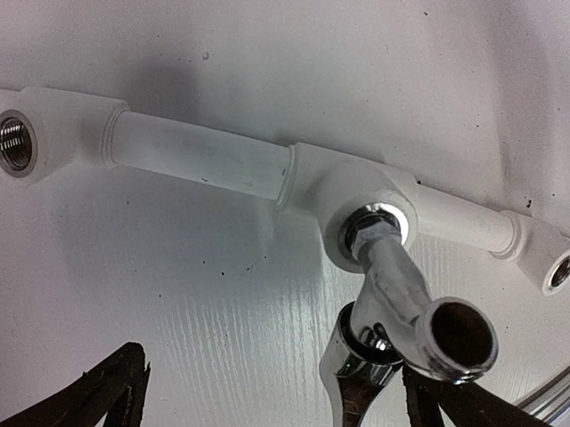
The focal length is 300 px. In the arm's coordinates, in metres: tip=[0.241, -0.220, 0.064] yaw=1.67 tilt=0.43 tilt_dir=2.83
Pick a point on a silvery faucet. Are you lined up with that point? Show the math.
Silvery faucet: at (397, 289)
Where the gripper would land: (256, 296)
Error right in the picture ≈ 0.028 m
Error up in the picture ≈ 0.031 m
Picture right, in the arm's axes = (cos(yaw), sin(yaw)) = (cos(1.67), sin(1.67)) = (-0.099, 0.995)
Picture up, in the arm's axes = (-sin(yaw), cos(yaw)) = (-0.995, -0.099)
Move = error right × picture right + error up × picture up = 0.028 × (-0.099, 0.995) + 0.031 × (-0.995, -0.099) = (-0.034, 0.025) m
Goal = tip + move = (0.241, -0.220) + (-0.034, 0.025) = (0.207, -0.195) m
Distance to move = √((-0.034)² + 0.025²) = 0.042 m
Lined up (within 0.02 m)? 0.042 ≥ 0.02, so no
